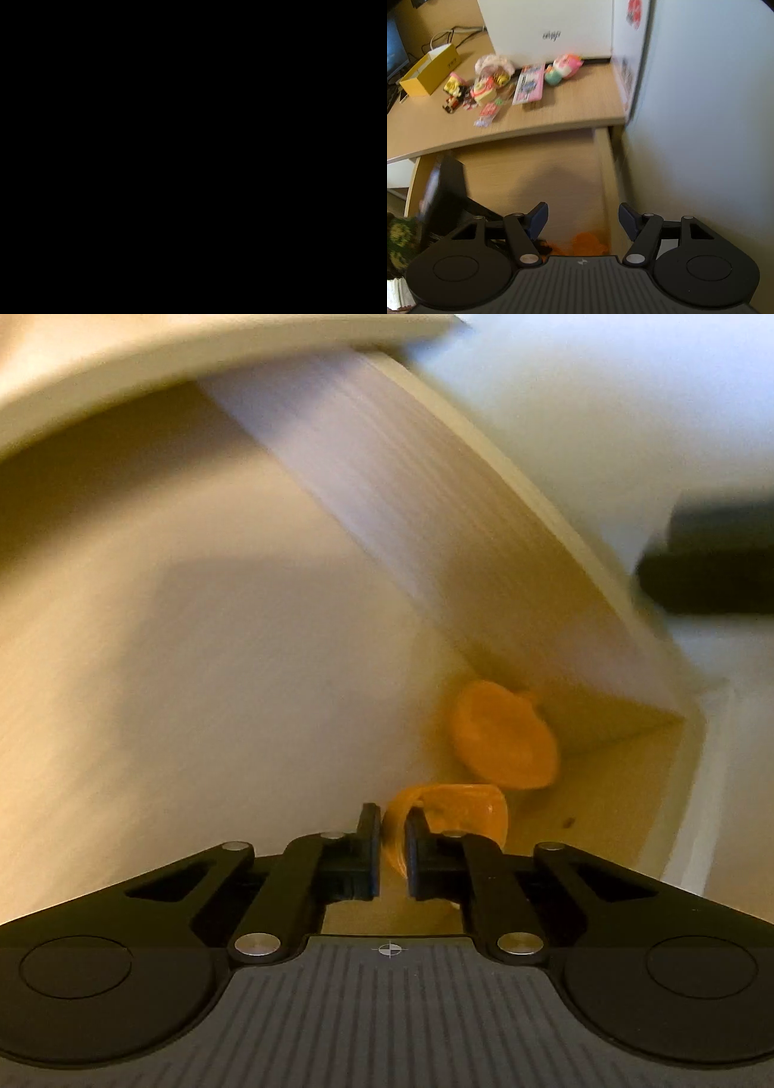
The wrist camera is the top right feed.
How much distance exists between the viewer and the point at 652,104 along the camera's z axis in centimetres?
15.2

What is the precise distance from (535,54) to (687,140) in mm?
254

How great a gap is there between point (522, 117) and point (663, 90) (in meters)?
0.200

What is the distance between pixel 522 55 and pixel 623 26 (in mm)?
161

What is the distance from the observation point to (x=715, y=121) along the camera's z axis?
7.4 centimetres

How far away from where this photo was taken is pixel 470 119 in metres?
0.269

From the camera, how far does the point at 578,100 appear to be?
25.8 cm

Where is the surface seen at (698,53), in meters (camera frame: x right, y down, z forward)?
(0.066, -0.066, 0.069)

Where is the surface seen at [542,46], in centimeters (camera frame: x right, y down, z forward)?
(-6.0, -19.1, 22.5)

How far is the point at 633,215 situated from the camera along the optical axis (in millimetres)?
103

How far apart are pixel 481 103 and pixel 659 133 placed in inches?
10.45

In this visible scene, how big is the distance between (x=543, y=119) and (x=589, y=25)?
15.8 centimetres

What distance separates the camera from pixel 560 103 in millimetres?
261

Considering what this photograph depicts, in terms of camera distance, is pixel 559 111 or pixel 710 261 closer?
pixel 710 261

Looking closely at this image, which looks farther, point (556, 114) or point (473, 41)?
point (473, 41)

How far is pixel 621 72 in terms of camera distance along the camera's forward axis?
0.737ft

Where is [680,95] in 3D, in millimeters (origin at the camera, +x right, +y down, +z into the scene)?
(69, -52, 103)

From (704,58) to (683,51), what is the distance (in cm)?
2.1

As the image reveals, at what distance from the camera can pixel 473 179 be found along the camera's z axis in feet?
1.057

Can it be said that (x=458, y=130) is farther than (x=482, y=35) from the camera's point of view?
No

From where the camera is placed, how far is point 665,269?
0.165 ft

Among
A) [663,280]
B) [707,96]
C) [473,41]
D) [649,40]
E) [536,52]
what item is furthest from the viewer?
[473,41]

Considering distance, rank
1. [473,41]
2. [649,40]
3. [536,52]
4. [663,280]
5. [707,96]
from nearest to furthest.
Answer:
[663,280] → [707,96] → [649,40] → [536,52] → [473,41]
